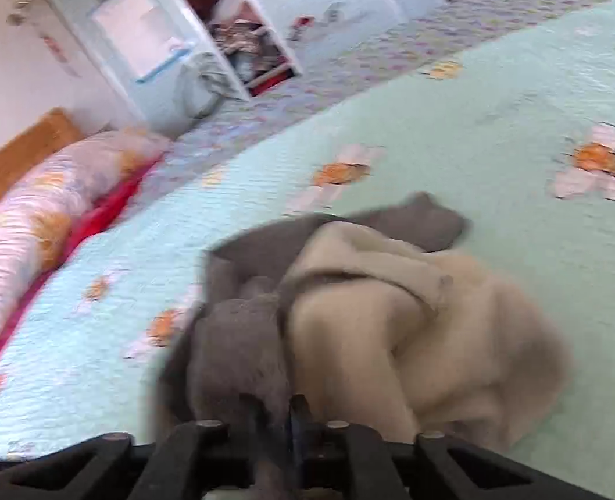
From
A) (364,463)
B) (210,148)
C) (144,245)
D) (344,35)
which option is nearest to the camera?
(364,463)

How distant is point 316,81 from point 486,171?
936 millimetres

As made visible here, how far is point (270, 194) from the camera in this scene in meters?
0.703

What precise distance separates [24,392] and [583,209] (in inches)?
33.84

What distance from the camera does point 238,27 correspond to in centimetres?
227.9

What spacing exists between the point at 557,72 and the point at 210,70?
220.9 cm

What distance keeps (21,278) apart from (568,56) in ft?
4.272

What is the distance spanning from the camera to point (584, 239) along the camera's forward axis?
11.44 inches

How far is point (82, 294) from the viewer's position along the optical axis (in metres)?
0.850

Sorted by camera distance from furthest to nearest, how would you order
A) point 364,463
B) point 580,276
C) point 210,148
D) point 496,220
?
point 210,148, point 496,220, point 580,276, point 364,463

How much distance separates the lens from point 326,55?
2243 mm

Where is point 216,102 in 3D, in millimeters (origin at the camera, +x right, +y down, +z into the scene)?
(-533, -903, 2494)

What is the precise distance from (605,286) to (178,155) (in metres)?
1.467

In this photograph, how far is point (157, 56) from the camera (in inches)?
91.45

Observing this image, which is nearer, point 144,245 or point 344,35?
point 144,245

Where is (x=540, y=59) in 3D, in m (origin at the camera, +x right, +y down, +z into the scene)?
(0.391, -0.327, 0.600)

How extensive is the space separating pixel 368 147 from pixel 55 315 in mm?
750

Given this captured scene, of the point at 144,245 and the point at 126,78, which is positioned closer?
the point at 144,245

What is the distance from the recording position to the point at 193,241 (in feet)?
2.360

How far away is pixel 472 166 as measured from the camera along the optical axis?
454mm

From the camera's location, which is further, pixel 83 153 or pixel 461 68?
pixel 83 153

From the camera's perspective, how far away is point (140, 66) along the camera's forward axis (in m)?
2.367

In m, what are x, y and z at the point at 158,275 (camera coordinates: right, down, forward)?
(-0.245, 0.038, 0.690)
